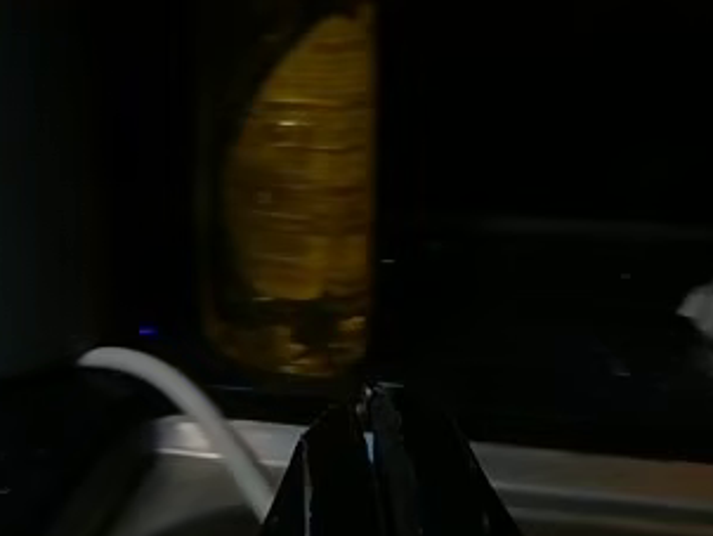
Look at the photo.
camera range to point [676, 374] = 44 centimetres.
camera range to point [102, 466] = 39 centimetres.
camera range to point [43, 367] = 43 centimetres.
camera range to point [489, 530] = 8 centimetres.
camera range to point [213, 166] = 44 centimetres.
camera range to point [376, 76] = 41 centimetres.
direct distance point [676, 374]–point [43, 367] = 29 centimetres.
